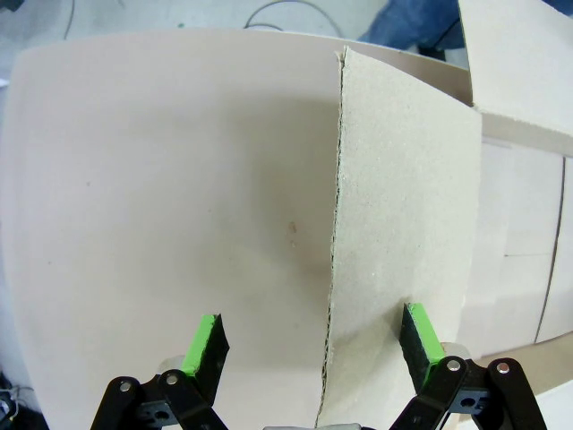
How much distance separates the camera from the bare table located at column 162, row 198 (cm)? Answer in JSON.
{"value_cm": 26.8}
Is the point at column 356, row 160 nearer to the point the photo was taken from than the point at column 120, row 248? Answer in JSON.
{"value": true}
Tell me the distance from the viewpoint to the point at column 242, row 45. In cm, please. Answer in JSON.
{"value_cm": 25.4}
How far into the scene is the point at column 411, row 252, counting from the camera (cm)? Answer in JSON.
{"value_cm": 14.0}
